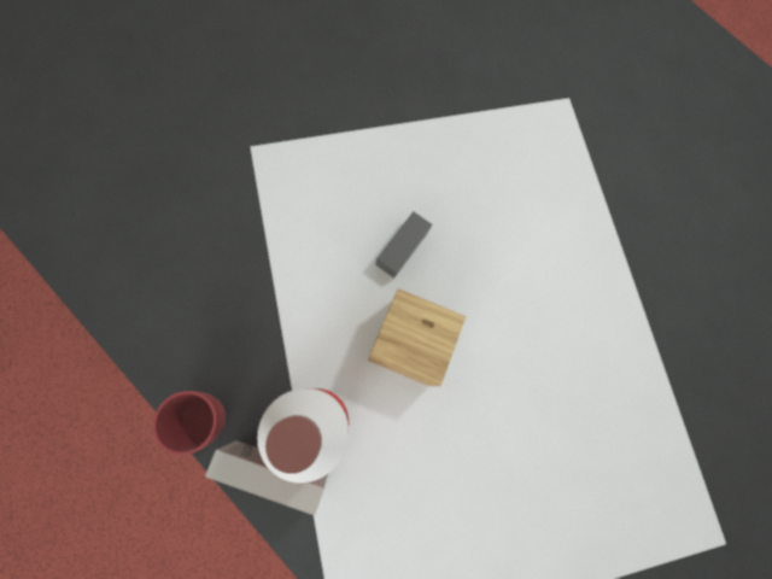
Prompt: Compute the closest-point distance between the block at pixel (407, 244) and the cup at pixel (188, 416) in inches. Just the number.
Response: 7.5

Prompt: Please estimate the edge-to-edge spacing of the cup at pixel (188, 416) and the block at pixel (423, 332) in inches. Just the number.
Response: 5.2

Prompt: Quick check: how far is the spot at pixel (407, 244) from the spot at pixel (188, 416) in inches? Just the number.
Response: 10.0

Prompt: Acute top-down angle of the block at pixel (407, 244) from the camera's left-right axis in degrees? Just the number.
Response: 54

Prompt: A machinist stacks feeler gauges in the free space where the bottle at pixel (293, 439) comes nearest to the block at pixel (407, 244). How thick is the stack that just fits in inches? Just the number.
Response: 4.9

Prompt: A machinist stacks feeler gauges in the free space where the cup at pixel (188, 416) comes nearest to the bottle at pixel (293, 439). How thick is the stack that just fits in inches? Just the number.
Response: 1.9

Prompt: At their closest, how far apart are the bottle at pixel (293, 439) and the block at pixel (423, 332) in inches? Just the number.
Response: 1.7

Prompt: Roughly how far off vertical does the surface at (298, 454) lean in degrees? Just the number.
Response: 90

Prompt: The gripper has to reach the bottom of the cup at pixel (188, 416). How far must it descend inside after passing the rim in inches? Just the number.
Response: 1.7

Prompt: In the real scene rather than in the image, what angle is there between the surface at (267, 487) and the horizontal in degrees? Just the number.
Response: 0

